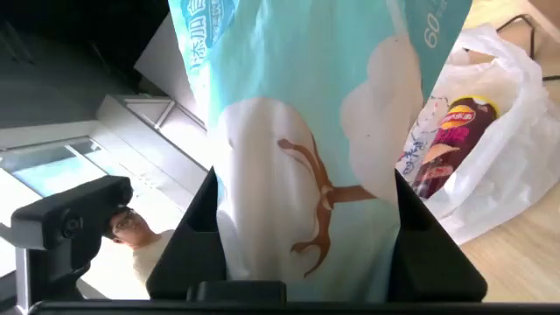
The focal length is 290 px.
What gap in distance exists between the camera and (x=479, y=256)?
0.279m

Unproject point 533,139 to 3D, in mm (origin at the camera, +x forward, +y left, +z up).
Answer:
(306, -273, 19)

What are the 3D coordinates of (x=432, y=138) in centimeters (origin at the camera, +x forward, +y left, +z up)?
(49.5, -26.6, 3.2)

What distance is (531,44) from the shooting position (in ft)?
1.607

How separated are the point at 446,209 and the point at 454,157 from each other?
0.384ft

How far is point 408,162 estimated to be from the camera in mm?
510

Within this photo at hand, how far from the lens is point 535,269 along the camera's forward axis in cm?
22.9

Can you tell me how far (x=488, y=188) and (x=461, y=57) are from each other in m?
0.233

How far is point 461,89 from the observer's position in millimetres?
456

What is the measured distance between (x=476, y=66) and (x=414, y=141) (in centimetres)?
15.1

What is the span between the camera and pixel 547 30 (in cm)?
48.4

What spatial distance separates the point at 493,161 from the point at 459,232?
3.41 inches

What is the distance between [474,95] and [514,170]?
176 millimetres

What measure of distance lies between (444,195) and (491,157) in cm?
6.1

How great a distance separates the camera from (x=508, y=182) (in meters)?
0.306

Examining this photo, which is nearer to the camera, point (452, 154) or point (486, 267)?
point (486, 267)

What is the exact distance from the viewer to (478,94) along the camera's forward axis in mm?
434

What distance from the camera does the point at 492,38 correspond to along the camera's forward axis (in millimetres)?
371

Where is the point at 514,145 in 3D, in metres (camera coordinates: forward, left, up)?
(0.310, -0.257, 0.013)
